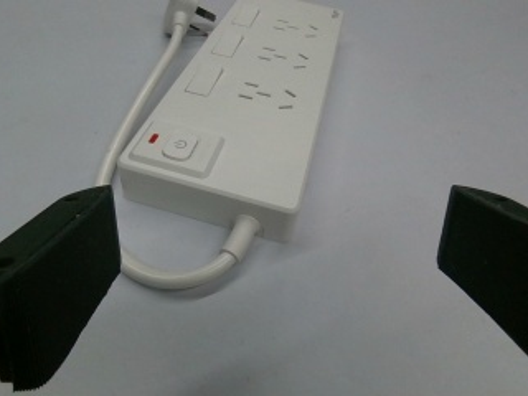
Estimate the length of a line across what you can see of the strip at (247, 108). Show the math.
True size ≈ 8.5 cm
Edge pixels: (170, 88), (318, 128)
Size in the image = √((318 - 170)² + (128 - 88)²) = 153 px
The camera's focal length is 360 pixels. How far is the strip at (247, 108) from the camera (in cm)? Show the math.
Distance = focal length · true size / size in the image = 360 · 8.5 / 153 = 20.0 cm
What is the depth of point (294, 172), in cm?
17.0
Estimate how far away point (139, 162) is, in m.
0.17
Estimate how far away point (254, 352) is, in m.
0.14
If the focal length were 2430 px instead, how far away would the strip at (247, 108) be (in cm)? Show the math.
Distance = focal length · true size / size in the image = 2430 · 8.5 / 153 = 135.0 cm
